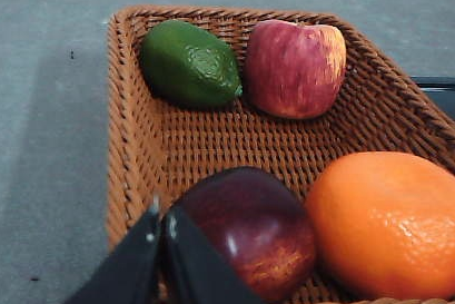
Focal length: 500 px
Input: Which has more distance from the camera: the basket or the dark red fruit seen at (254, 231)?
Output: the basket
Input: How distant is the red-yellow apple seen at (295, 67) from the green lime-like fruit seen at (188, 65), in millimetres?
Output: roughly 72 mm
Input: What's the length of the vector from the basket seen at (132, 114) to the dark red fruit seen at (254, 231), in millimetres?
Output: roughly 101 mm
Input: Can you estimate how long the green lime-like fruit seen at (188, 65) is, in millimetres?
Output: roughly 84 mm
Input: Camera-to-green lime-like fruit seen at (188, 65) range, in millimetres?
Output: roughly 353 mm
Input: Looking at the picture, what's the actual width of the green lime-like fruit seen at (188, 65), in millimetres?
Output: roughly 57 mm
